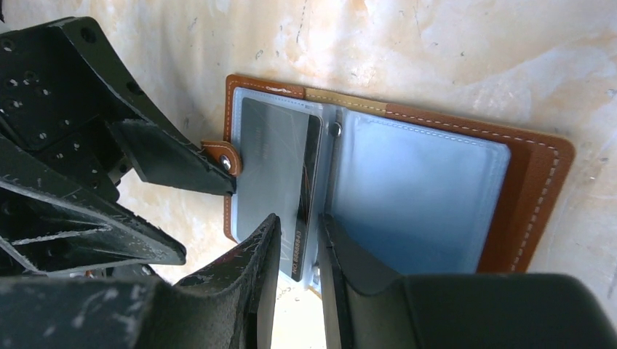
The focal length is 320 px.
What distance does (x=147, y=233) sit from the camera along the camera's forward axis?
142 mm

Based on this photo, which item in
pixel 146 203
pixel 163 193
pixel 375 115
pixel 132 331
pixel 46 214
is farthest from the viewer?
pixel 146 203

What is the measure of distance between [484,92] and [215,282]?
0.100 meters

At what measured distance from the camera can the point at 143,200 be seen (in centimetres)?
29.1

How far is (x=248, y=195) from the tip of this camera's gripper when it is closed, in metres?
0.043

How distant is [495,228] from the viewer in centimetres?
10.5

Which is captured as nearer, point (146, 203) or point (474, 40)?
point (474, 40)

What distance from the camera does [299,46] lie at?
0.146 m

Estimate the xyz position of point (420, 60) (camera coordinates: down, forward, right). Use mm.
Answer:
(-42, 113, 41)

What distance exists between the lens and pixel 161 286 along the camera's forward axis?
35 mm

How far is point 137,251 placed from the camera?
151 millimetres

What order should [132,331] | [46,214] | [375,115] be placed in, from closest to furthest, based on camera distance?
[132,331]
[375,115]
[46,214]

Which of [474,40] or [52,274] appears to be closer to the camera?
[474,40]

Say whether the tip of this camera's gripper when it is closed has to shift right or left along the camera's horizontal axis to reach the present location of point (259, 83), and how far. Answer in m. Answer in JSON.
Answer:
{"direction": "left", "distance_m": 0.022}

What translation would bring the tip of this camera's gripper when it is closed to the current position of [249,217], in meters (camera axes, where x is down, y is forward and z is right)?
(0.003, 0.033, -0.030)

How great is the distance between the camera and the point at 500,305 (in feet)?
0.106

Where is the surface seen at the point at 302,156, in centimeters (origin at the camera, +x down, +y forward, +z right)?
(-0.9, 14.5, -0.3)

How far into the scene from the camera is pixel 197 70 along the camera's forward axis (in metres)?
0.199

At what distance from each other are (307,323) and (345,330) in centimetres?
12.1

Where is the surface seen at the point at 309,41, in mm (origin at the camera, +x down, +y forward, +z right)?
(-61, 142, 0)

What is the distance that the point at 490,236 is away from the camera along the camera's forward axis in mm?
107

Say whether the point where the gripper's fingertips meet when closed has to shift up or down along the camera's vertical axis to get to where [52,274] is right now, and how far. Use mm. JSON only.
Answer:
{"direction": "down", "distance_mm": 30}

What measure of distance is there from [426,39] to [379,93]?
25 mm

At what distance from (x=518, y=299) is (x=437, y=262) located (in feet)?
0.295

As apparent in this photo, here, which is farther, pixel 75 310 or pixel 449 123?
pixel 449 123

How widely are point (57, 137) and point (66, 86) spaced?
28 mm

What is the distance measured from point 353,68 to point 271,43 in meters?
0.050
